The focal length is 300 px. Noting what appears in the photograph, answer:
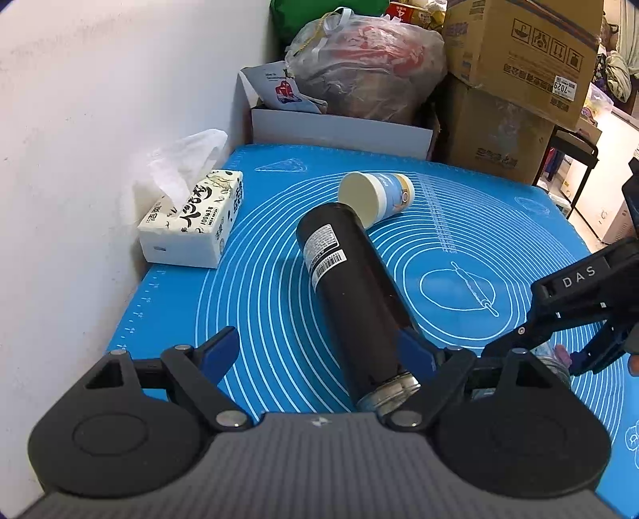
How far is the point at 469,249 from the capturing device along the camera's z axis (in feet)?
1.17

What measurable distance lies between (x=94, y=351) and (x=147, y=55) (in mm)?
309

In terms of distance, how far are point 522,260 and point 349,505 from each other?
0.42m

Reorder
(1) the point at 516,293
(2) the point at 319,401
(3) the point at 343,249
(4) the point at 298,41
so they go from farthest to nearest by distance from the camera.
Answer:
(4) the point at 298,41, (1) the point at 516,293, (3) the point at 343,249, (2) the point at 319,401

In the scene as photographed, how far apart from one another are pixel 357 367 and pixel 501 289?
23.1cm

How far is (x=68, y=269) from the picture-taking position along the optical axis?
0.18m

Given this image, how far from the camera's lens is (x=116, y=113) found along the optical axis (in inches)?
8.22

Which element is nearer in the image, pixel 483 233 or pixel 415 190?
pixel 483 233

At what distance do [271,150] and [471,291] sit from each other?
429 millimetres

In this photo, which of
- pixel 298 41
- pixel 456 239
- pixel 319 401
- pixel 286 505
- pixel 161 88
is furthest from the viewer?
pixel 298 41

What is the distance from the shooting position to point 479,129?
1.791ft

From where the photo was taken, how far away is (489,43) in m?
0.35

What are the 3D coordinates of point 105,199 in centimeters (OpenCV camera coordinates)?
(-20.3, -5.8, 22.5)

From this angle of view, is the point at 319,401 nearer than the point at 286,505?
No

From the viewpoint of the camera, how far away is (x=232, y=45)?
0.42m

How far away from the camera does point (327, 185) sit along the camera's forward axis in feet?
1.47

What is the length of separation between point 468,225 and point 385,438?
0.41m

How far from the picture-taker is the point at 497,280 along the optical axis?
0.32 meters

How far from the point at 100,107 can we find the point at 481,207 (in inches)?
20.96

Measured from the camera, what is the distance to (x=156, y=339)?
23.6 centimetres

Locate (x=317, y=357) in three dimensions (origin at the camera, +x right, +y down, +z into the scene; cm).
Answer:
(-0.2, 8.1, 24.0)

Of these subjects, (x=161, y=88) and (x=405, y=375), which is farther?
(x=161, y=88)

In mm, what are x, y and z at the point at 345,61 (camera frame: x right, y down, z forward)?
(52, -409, 514)
